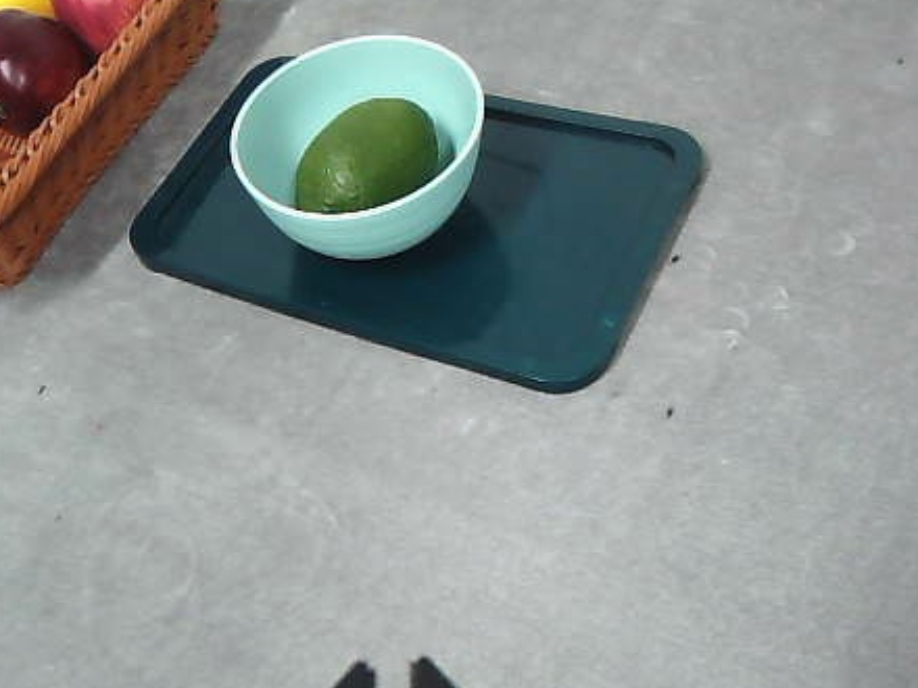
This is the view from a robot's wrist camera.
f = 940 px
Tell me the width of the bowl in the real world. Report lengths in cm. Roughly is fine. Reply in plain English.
My estimate is 11 centimetres.

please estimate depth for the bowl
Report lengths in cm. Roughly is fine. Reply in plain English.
It's roughly 45 centimetres from the lens.

